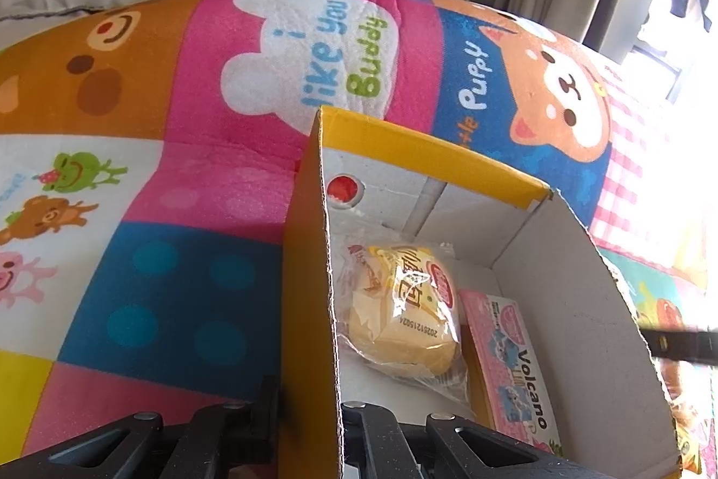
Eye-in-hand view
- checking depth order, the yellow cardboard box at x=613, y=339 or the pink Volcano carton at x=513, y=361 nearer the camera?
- The yellow cardboard box is nearer the lens.
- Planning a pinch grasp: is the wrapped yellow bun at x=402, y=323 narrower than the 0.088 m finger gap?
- Yes.
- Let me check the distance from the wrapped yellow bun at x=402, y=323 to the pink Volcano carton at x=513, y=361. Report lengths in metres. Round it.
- It's about 0.07 m.
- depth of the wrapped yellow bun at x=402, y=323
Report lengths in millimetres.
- That's 171 mm.
